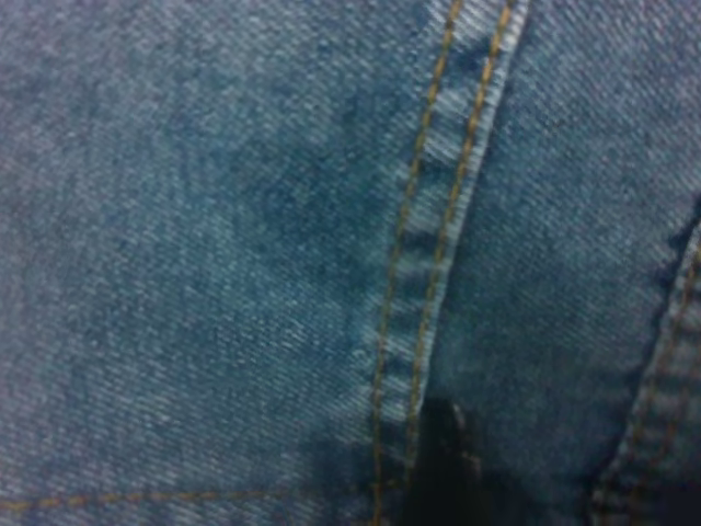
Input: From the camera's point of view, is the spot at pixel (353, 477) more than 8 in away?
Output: Nope.
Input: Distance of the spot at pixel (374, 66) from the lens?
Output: 112 mm.
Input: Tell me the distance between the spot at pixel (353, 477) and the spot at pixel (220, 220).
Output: 51 mm.
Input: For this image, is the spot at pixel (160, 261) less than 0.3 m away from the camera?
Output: Yep.
